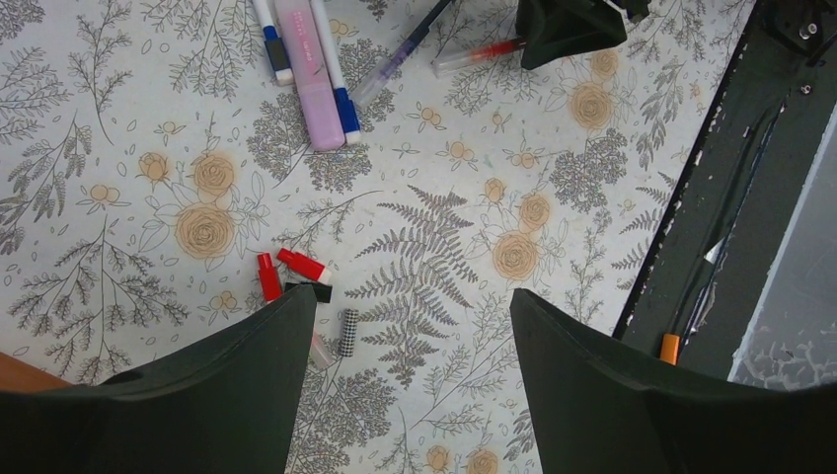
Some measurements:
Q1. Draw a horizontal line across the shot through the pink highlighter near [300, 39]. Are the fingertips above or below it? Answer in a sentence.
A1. In the shot, the fingertips are below the pink highlighter near [300, 39].

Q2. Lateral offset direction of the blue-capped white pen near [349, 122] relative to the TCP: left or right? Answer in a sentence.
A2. For alignment with the blue-capped white pen near [349, 122], the direction of travel is left.

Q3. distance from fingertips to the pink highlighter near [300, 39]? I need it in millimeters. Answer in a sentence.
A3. The gap from the gripper tips to the pink highlighter near [300, 39] is around 235 mm.

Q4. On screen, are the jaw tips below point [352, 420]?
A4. No.

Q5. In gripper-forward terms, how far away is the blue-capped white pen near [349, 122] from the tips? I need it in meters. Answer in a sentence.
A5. Along the gripper's pointing direction, the blue-capped white pen near [349, 122] lies ahead of the fingertips by 0.184 m.

